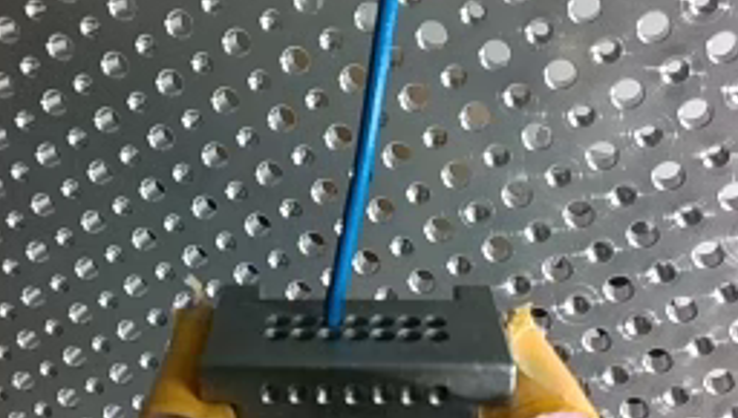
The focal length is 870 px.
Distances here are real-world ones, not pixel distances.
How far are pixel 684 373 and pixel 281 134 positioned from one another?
0.154 m

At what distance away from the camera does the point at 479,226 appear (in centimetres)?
28.4

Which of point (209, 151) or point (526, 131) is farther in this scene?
point (209, 151)

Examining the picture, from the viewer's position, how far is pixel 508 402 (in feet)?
0.384

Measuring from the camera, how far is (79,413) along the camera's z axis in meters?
0.348

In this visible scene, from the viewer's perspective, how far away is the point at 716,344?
11.09 inches

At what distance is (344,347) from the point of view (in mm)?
118

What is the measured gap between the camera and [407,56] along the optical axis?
0.882ft

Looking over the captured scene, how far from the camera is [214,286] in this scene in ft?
1.028

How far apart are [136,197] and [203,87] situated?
0.163ft

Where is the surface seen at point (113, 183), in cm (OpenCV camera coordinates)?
(-9.1, -0.9, 30.7)

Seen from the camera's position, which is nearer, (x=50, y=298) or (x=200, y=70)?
(x=200, y=70)

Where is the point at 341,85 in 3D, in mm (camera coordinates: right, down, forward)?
(-9, -40, 277)

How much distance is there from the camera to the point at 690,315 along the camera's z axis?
28.0 centimetres

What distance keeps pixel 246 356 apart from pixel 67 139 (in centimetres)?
21.2

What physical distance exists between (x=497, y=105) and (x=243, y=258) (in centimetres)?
10.4

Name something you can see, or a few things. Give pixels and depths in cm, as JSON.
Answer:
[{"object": "perforated worktop", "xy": [736, 136], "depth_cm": 25.8}, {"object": "connector", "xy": [356, 347], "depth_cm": 11.8}]

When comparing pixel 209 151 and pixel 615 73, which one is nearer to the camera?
pixel 615 73
